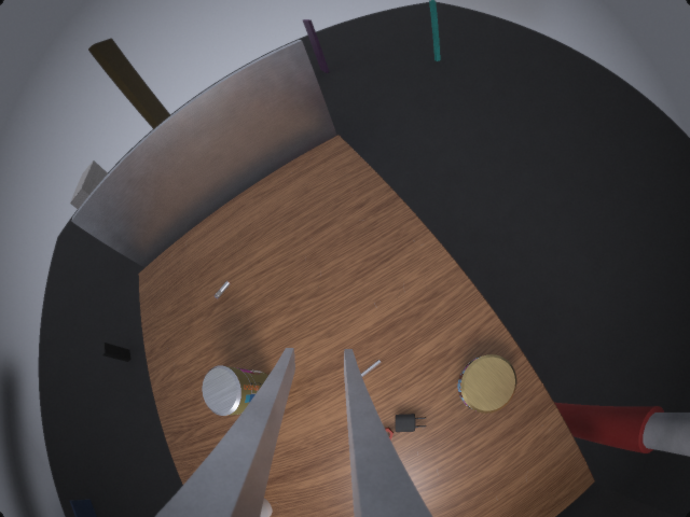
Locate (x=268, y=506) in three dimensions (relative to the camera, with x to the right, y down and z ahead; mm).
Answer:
(-130, 425, 300)

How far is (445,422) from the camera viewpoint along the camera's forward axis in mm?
320

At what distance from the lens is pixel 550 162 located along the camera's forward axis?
4.077 feet

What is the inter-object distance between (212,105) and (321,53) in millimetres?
2331

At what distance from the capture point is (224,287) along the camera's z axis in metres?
0.508

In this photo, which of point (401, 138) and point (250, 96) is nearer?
point (250, 96)

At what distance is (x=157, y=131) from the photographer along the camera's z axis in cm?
43.5

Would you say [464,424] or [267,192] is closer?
[464,424]

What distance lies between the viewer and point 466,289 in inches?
15.76

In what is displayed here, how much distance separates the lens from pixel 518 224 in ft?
3.757

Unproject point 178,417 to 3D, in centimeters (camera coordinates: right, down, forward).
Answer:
(-35.0, 33.4, 41.3)

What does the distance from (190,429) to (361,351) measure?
39.3cm

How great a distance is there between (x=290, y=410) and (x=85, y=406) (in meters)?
2.658

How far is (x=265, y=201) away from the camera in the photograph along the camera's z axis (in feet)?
1.950

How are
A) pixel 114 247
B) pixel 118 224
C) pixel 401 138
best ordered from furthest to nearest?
pixel 401 138 → pixel 114 247 → pixel 118 224

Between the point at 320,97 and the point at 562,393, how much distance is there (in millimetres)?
1406

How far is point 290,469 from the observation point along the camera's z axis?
1.099ft
